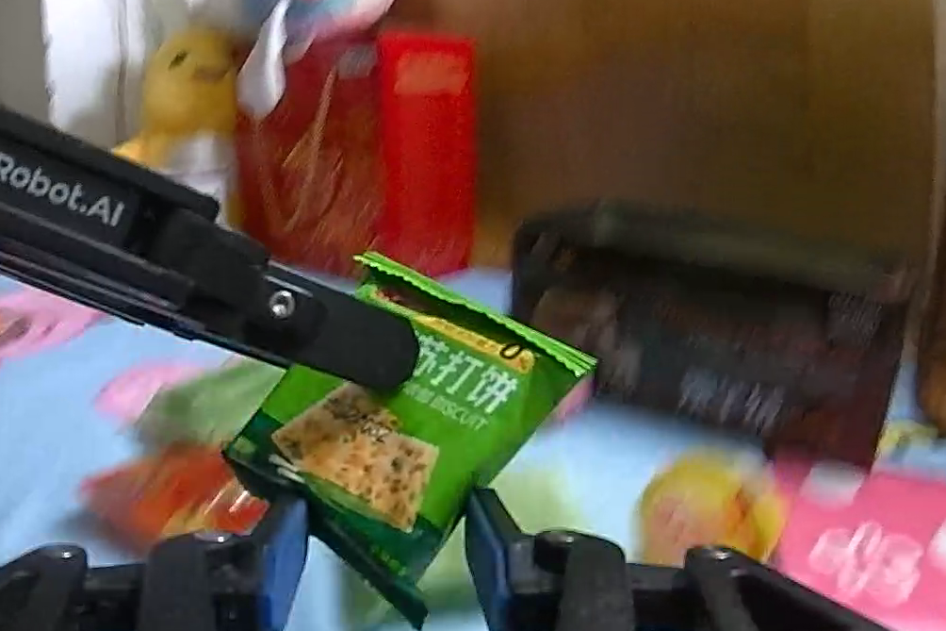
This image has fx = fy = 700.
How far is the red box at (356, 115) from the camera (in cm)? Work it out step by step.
Actual span ≈ 16.5 cm
Edges: (356, 40), (356, 254)
Span in pixels = 254 - 40 = 214 px
Distance from the camera = focal length × actual span / span in pixels = 700 × 16.5 / 214 = 54.0 cm
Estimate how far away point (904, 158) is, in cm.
36.4
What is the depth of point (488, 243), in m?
0.591
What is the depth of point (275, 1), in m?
0.507
